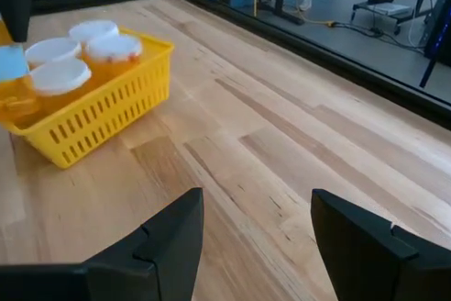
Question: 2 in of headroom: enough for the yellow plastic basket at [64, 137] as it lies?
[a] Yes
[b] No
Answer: [b] No

